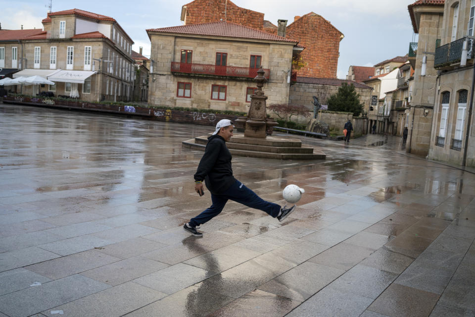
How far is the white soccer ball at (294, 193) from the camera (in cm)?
520.3
